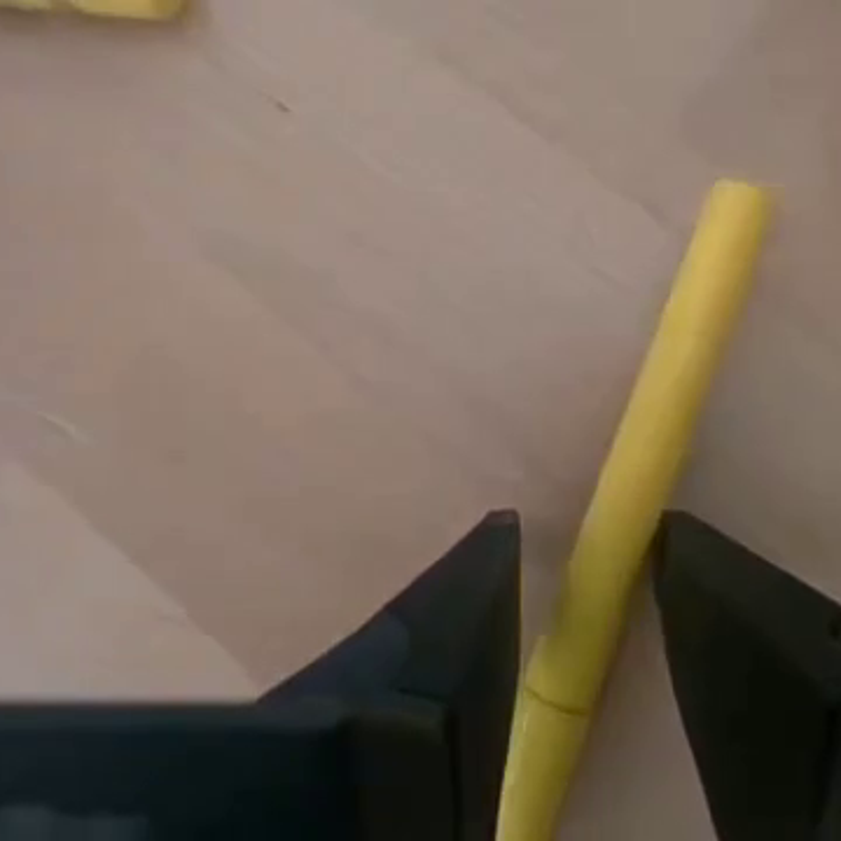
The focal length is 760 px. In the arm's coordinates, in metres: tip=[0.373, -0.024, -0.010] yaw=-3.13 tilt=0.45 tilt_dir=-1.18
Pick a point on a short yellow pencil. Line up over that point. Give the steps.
Short yellow pencil: pixel (573, 655)
Going straight down, the gripper lands at: (593, 544)
Error right in the image ~ -0.003 m
Error up in the image ~ -0.014 m
Image right, in the arm's axes = (cos(yaw), sin(yaw)) = (cos(-3.13), sin(-3.13)) = (-1.000, -0.012)
Image up, in the arm's axes = (-sin(yaw), cos(yaw)) = (0.012, -1.000)
Move = error right * image right + error up * image up = -0.003 * (-1.000, -0.012) + (-0.014) * (0.012, -1.000) = (0.003, 0.014) m
Target = tip + move = (0.373, -0.024) + (0.003, 0.014) = (0.376, -0.010) m
Distance to move = sqrt(0.003**2 + 0.014**2) = 0.014 m
Lined up already (within 0.02 m)? 0.014 < 0.02, so yes
